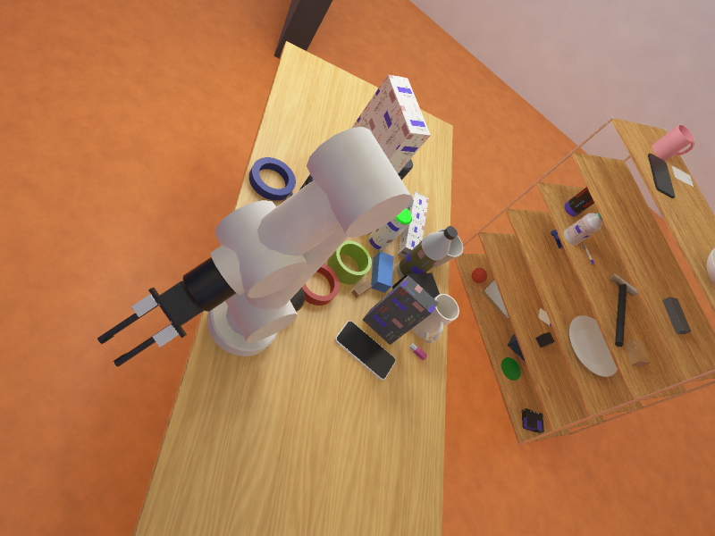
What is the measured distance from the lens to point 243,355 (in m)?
1.178

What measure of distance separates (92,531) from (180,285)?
0.922m

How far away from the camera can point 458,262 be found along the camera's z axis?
8.412 feet

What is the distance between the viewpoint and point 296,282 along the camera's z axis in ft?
3.308

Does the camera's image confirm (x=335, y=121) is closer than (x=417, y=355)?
No

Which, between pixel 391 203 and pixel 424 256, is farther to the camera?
pixel 424 256

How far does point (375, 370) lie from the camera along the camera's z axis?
131.0 cm

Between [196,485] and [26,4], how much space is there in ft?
6.554

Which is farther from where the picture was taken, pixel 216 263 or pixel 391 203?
pixel 216 263

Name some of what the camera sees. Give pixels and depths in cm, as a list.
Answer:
- box (416, 226): 154.7 cm
- mug (436, 319): 135.6 cm
- block (382, 272): 142.4 cm

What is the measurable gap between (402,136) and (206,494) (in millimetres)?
842

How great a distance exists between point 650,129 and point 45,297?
1994mm

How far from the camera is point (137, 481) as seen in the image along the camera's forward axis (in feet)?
5.179

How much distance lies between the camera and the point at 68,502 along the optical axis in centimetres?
148.3

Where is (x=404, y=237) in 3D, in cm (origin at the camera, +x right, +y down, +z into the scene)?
(12.2, -8.0, 153.4)

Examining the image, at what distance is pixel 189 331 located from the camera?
6.070ft

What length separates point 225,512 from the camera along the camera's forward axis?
3.383 feet

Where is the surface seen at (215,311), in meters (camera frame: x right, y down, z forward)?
(-0.281, 0.086, 1.169)
